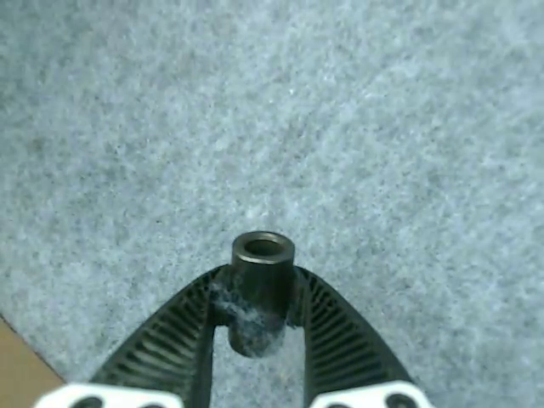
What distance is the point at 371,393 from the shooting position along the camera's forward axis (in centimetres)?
7.4

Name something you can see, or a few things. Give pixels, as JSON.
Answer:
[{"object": "dark sleeve", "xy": [262, 259]}]

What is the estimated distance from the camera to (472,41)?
124mm

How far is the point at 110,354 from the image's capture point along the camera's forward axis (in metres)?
0.175

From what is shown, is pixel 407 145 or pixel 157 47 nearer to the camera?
pixel 407 145

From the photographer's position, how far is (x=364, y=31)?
133mm

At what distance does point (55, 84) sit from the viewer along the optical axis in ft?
0.559

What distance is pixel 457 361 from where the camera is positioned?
0.439ft

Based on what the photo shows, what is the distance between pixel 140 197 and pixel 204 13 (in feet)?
0.257

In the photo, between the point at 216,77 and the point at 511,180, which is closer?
the point at 511,180

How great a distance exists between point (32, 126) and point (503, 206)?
196mm

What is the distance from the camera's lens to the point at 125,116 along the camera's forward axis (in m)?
0.161

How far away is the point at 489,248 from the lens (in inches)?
5.04

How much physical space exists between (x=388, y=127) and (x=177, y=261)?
0.324 ft

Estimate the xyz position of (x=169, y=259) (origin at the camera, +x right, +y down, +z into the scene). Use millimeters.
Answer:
(-47, 23, 161)

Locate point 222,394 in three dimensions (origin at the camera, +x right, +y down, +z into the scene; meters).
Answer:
(-0.024, 0.079, 0.159)

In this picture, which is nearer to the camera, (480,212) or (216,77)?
(480,212)

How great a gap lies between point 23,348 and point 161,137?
4.92 inches
